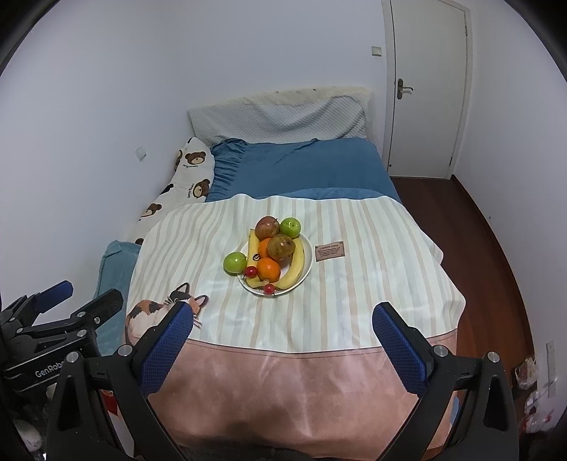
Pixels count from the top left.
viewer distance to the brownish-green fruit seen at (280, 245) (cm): 48
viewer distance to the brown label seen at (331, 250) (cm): 51
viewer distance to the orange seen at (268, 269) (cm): 49
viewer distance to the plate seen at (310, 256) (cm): 52
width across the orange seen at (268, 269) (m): 0.06
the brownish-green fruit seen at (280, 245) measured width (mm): 61
